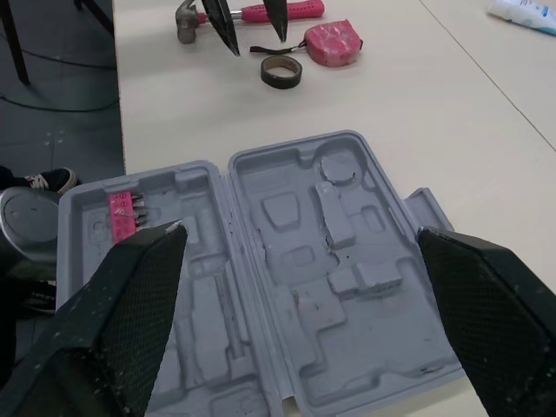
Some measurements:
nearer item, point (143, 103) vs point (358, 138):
point (358, 138)
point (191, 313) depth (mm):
218
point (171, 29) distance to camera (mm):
394
